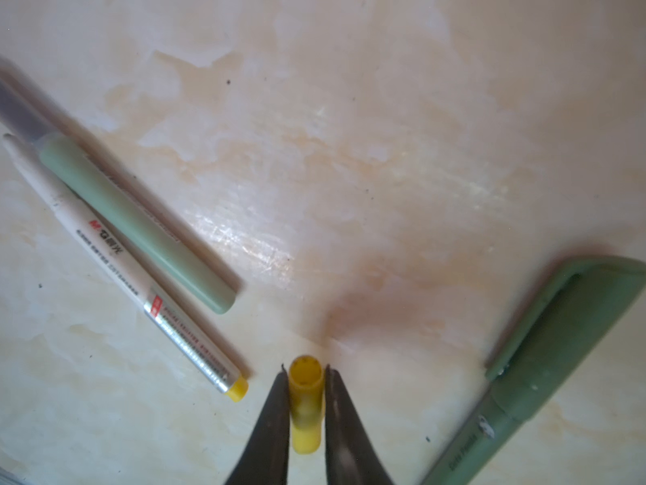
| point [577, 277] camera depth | 8.4 centimetres |
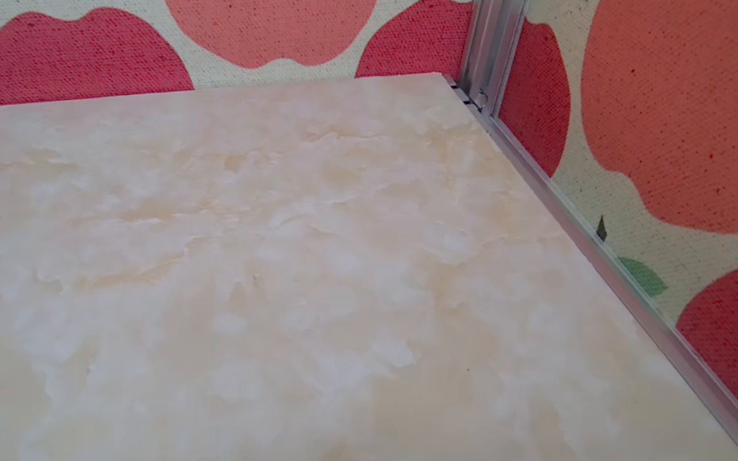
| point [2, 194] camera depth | 28.3 centimetres |
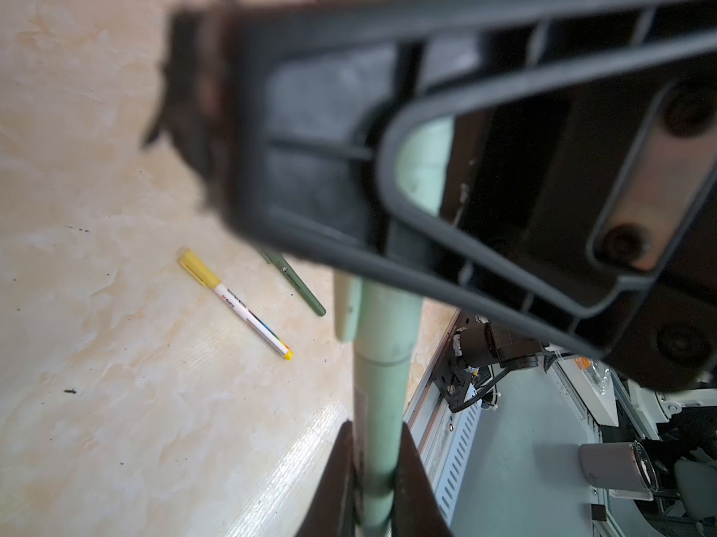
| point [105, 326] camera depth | 24.4 centimetres |
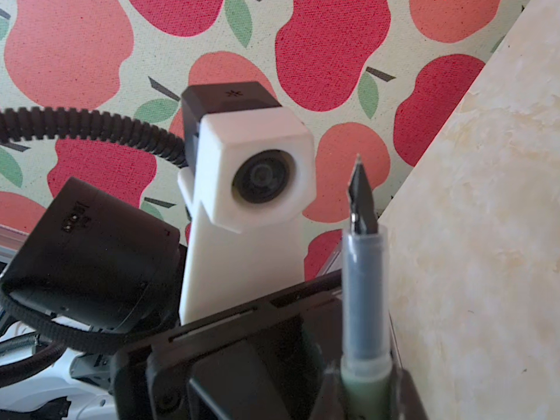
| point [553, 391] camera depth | 25.5 centimetres |
